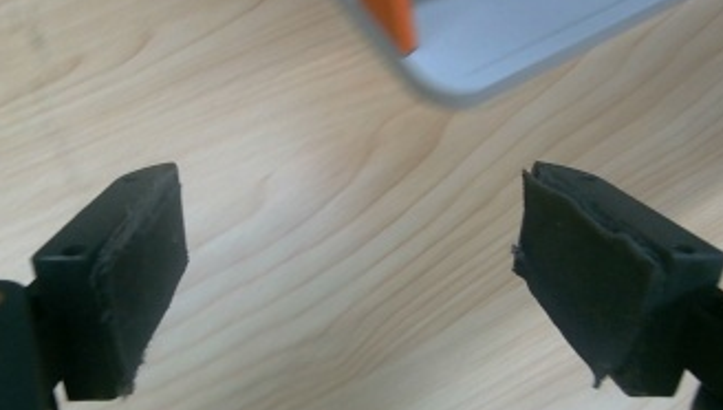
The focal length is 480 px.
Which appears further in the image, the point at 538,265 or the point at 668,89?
the point at 668,89

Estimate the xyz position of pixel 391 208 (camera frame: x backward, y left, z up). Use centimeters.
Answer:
(-19.1, -1.1, -0.1)

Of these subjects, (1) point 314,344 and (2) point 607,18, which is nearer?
(1) point 314,344

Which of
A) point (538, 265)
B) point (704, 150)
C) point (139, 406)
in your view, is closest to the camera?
point (538, 265)

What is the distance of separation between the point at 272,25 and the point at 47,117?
0.110 meters

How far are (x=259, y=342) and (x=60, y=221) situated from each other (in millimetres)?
90

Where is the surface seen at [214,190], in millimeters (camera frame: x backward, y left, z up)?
(-186, 59, 6)

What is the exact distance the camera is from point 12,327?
0.060 m

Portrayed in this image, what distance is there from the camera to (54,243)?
6.9cm

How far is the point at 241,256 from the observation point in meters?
0.175

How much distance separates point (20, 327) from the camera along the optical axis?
0.060 meters

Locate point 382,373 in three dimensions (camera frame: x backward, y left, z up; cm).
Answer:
(-16.3, -0.7, -5.7)

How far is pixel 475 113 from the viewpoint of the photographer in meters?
0.217

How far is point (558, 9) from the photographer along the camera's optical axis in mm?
245

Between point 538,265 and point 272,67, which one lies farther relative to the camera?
point 272,67

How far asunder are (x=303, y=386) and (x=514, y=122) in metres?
0.143

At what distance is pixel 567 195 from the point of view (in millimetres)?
95

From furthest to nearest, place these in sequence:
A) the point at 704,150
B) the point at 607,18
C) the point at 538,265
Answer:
the point at 607,18, the point at 704,150, the point at 538,265

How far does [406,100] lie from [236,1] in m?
0.100

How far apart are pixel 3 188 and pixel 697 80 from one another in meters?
0.313

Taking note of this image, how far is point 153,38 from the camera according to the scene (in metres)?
0.216

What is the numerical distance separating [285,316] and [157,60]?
0.132 meters

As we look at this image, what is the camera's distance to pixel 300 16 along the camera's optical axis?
233 mm
